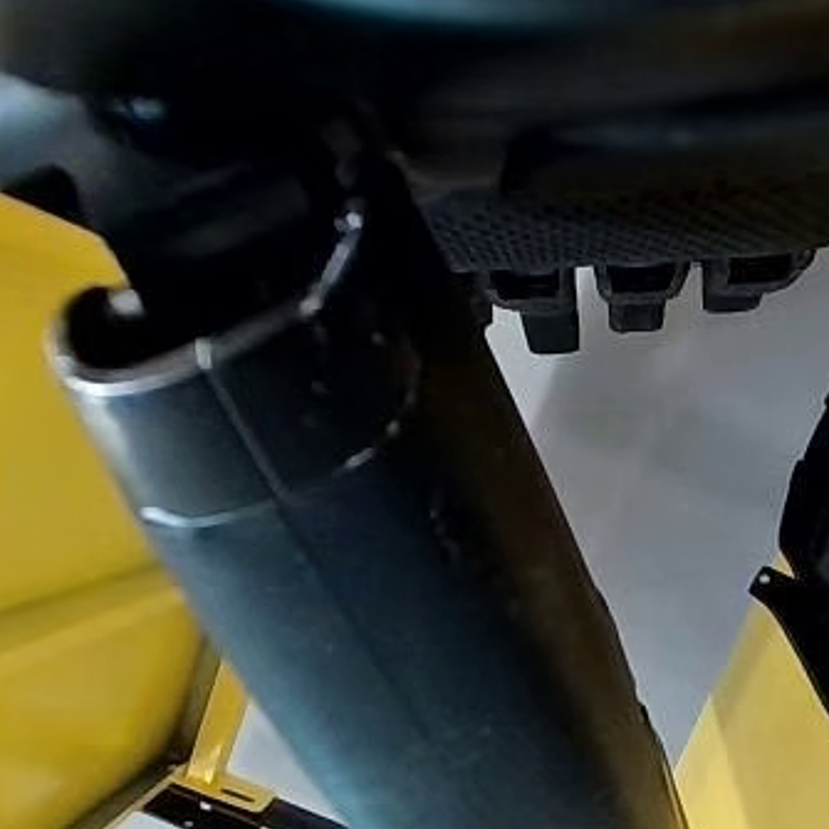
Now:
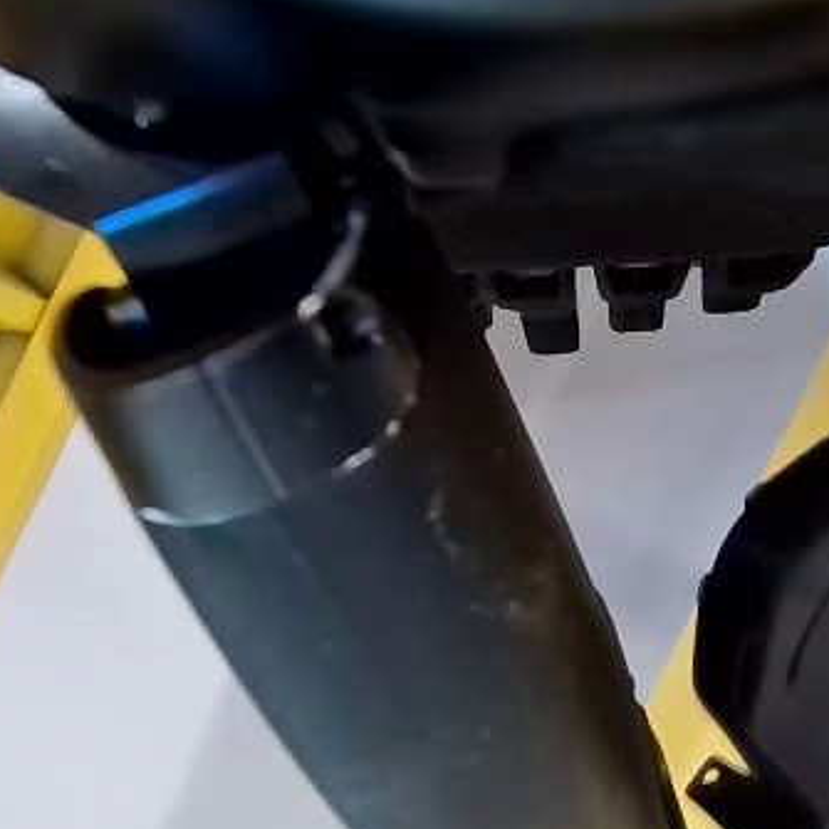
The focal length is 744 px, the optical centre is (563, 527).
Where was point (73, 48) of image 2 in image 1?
on the gripper
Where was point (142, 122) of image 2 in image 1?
on the gripper
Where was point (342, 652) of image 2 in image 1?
on the gripper
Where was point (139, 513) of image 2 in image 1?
on the gripper
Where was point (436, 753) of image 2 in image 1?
on the gripper
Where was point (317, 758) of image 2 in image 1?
on the gripper
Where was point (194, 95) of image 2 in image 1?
on the gripper
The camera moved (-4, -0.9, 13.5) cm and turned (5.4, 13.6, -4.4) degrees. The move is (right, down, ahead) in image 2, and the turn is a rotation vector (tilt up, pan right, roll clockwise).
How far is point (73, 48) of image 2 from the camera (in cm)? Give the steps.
Same point in image 1: it moves with the camera, so can't triangulate
Depth by eye: about 4.9 cm
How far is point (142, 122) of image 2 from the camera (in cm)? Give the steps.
Same point in image 1: it moves with the camera, so can't triangulate
Depth by eye: about 5.0 cm
